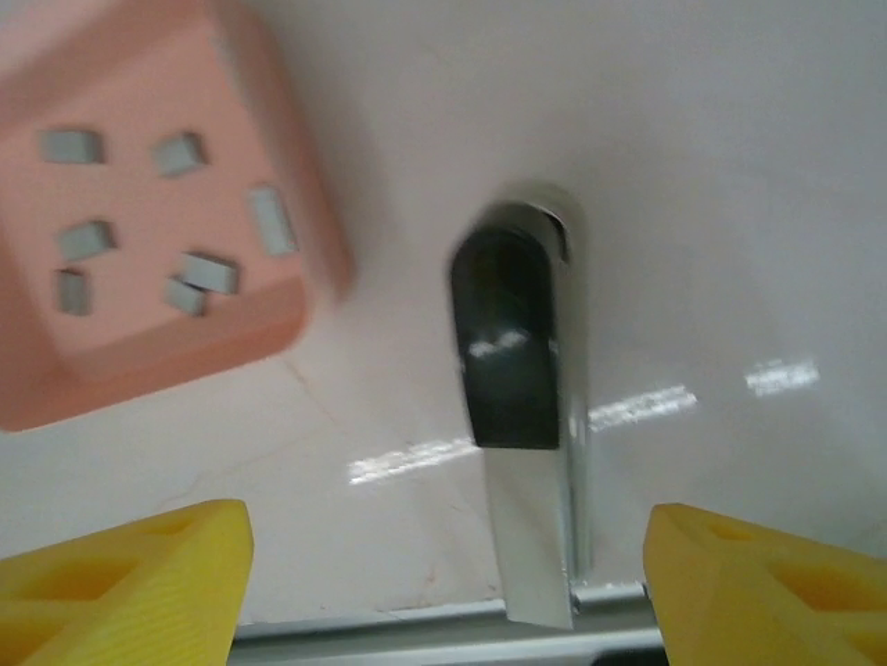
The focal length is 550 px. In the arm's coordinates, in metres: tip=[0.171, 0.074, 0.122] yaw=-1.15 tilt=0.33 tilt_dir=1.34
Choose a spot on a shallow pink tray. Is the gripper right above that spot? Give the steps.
Shallow pink tray: at (140, 72)
Spot straight below the gripper: (504, 403)
Offset right in the picture ≈ -0.156 m
Offset up in the picture ≈ 0.100 m
Picture right, in the arm's axes = (cos(yaw), sin(yaw)) = (cos(-1.15), sin(-1.15)) = (0.408, -0.913)
Picture up, in the arm's axes = (-sin(yaw), cos(yaw)) = (0.913, 0.408)
Move = offset right · picture right + offset up · picture up = -0.156 · (0.408, -0.913) + 0.100 · (0.913, 0.408) = (0.028, 0.183) m
Goal = tip + move = (0.171, 0.074) + (0.028, 0.183) = (0.199, 0.257) m
Length of the move = √(0.028² + 0.183²) = 0.185 m
Lined up (within 0.02 m)? 0.185 ≥ 0.02, so no
